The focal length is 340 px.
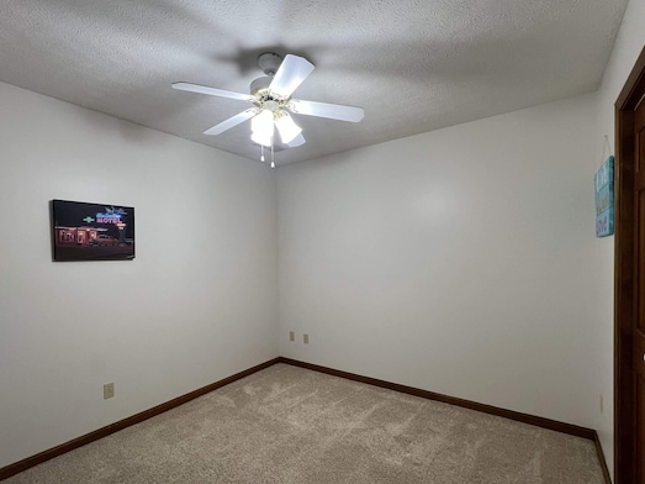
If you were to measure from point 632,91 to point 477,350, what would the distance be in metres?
2.06

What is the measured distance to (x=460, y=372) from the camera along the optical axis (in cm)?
296

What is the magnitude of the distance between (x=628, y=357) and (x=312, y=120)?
249cm

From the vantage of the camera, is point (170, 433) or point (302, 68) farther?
point (170, 433)

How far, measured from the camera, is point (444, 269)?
3.04 metres

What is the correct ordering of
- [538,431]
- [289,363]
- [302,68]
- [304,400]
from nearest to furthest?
[302,68] < [538,431] < [304,400] < [289,363]

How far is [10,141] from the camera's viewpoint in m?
2.16

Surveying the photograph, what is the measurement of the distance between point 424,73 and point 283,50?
0.88 meters

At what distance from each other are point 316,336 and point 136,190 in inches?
92.8

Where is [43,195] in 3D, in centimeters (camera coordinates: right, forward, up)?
(-187, 229, 31)

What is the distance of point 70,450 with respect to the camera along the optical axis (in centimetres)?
229

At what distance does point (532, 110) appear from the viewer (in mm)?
2684

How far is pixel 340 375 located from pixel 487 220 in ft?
7.12

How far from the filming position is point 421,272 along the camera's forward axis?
3169mm

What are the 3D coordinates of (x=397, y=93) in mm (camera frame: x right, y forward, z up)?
(513, 2407, 1010)

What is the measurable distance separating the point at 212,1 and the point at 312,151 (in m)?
2.16

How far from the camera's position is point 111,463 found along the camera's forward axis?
2144mm

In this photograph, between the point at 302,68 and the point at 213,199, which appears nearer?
the point at 302,68

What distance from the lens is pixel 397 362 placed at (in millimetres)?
3307

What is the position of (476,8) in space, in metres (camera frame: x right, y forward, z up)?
(0.69, 1.60, 1.04)

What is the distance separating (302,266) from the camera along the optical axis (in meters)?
4.01

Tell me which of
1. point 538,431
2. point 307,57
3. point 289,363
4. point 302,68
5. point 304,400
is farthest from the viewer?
point 289,363

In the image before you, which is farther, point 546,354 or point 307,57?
point 546,354
